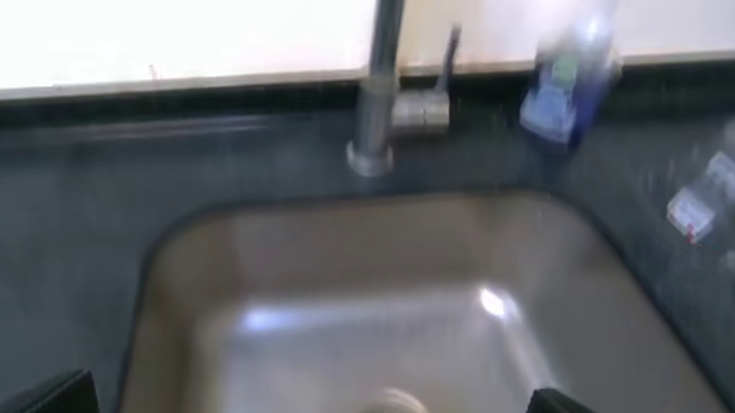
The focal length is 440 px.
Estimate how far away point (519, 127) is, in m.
0.51
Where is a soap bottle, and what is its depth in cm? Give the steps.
Position in the image: (576, 72)
Edges: (538, 50), (607, 91)
Apparent size = √((607 − 538)² + (91 − 50)²) = 80 px
Real size ≈ 8.1 cm
Distance = focal length × real size / apparent size = 440 × 8.1 / 80 = 44.5 cm
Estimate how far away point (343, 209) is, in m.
0.43
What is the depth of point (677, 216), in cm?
42.1
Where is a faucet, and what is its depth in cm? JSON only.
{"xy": [412, 109], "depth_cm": 43.1}
